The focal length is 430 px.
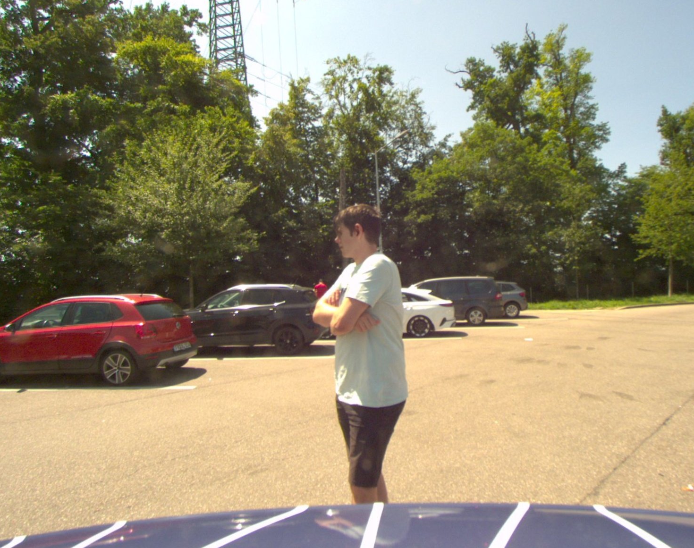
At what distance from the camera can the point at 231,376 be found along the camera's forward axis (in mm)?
8224

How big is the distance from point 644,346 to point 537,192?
2015 cm

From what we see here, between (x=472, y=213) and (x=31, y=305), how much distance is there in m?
26.3

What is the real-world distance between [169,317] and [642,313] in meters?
18.9

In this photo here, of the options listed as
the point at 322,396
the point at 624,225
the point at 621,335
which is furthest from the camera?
the point at 624,225

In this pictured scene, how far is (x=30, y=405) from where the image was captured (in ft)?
22.5

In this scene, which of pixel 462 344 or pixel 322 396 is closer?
pixel 322 396

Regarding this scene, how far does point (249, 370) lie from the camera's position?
28.9 ft

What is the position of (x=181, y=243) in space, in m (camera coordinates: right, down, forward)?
(-6.04, -1.12, 16.60)

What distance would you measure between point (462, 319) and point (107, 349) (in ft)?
34.8

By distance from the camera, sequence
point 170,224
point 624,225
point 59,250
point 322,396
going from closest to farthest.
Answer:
point 322,396
point 170,224
point 59,250
point 624,225

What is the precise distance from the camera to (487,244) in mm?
28129

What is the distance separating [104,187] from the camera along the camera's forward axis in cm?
2059

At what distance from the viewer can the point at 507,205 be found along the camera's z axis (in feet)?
89.8

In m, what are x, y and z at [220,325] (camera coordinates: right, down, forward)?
(-2.73, 1.16, 9.75)

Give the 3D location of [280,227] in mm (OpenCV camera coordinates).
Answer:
(-3404, -2471, 23571)

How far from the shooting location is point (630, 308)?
19.5 meters

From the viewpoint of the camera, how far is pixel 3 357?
24.5 ft

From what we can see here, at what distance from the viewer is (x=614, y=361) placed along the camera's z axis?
801cm

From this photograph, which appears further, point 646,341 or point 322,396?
point 646,341

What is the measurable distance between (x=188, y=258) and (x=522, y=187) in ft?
65.9

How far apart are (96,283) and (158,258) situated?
642 centimetres

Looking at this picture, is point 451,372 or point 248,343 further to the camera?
point 248,343
